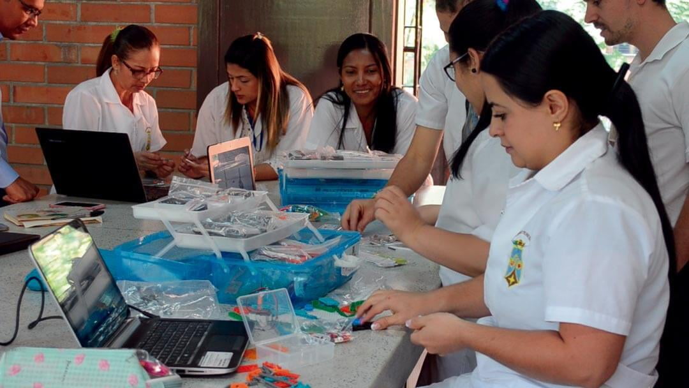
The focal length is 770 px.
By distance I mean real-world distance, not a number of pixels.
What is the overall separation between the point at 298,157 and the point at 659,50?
3.50 feet

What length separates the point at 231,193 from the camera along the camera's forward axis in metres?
1.87

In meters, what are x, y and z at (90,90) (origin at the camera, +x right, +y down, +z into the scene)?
(-1.06, -0.43, 3.22)

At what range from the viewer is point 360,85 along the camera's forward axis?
3.08 m

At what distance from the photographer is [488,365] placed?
129 cm

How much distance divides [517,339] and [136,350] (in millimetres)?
541

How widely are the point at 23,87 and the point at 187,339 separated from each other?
3309mm

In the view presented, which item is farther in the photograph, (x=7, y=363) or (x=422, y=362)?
(x=422, y=362)

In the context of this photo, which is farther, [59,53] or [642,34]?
[59,53]

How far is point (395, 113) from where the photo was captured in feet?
10.2

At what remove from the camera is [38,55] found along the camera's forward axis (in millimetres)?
4059

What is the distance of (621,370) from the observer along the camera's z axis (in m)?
1.15

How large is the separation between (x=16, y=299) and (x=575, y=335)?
107 centimetres

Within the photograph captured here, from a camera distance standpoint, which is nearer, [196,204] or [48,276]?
[48,276]

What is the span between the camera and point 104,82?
325 centimetres

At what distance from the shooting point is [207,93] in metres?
3.87

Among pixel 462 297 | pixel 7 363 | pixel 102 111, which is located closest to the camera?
pixel 7 363

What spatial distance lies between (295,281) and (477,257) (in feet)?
1.21

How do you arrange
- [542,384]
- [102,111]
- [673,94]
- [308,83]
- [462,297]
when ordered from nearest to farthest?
[542,384], [462,297], [673,94], [102,111], [308,83]

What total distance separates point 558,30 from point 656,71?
1030 mm

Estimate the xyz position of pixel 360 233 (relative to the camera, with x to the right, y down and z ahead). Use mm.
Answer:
(39, 95, 1879)

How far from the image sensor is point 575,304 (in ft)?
3.42

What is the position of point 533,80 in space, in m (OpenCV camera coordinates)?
(0.27, -0.16, 1.13)
